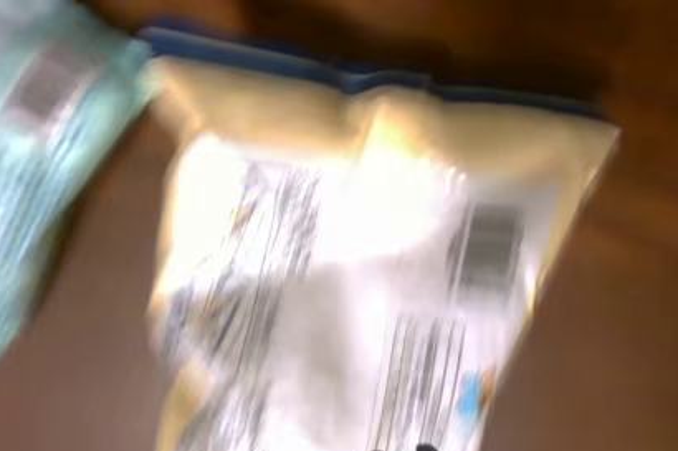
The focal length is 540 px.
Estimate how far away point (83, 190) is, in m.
0.189
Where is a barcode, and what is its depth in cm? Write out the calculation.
Location: (53, 81)
Opposite edges: (25, 124), (72, 53)
Span in pixels = sqrt((72 - 25)^2 + (124 - 53)^2) = 85 px
Physical span ≈ 2.5 cm
Distance = focal length * physical span / span in pixels = 540 * 2.5 / 85 = 15.9 cm
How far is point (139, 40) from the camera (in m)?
0.174
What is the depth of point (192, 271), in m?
0.183
